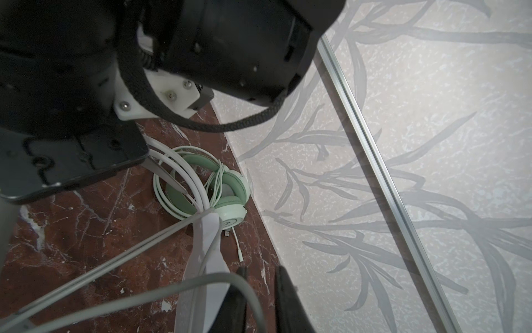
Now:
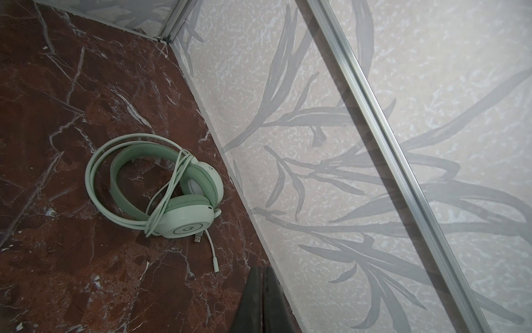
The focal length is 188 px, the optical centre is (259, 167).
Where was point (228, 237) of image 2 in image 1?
[247, 234]
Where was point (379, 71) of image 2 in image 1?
[370, 108]
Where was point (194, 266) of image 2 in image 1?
[225, 256]
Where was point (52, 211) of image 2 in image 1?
[132, 206]
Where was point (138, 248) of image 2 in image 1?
[187, 238]
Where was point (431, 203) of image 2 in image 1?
[406, 206]
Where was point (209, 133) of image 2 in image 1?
[228, 145]
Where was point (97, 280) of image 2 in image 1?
[164, 261]
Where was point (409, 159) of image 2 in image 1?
[391, 173]
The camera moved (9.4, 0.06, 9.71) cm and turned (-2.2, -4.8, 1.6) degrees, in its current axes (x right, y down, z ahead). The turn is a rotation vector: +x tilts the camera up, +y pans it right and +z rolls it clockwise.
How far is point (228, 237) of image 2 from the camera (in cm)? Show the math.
Same point in image 1: (247, 234)
Lens distortion: small
With the camera's turn undone = (247, 234) rotated by (2.2, 4.8, -1.6) degrees = (265, 226)
Shift in x = 265 − 228 = 37 px
Pixels from centre = 265 − 259 = 6 px
Depth = (focal length × move right − pixels from centre × move ahead) ÷ shift = (188 × 9.4 − 6 × 9.71) ÷ 37 = (1767.2 − 58.26) ÷ 37 = 1708.94 ÷ 37 = 46.2 cm
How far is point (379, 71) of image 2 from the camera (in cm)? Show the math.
Same point in image 1: (370, 108)
Lens distortion: small, but non-square pixels can throw off triangulation
Depth by eye ≈ 36.3 cm
